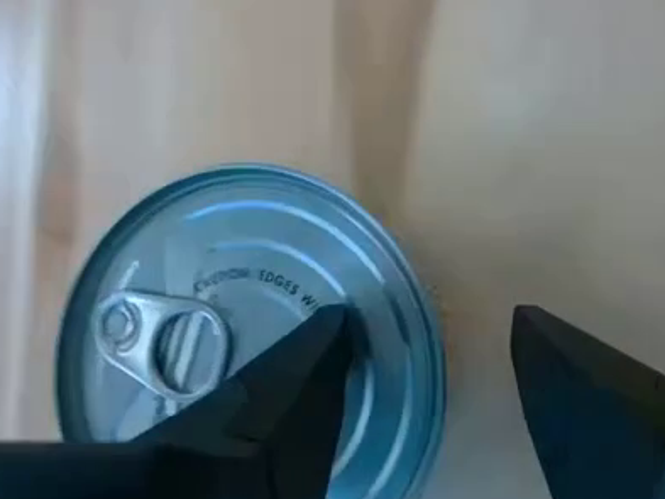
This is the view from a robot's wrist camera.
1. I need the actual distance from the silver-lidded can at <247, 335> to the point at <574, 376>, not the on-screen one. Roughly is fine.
6 centimeters
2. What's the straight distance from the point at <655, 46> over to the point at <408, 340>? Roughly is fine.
8 centimeters
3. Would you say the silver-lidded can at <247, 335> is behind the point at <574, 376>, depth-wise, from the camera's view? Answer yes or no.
yes
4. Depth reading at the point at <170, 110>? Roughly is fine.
14 centimeters
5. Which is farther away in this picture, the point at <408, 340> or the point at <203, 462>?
the point at <408, 340>
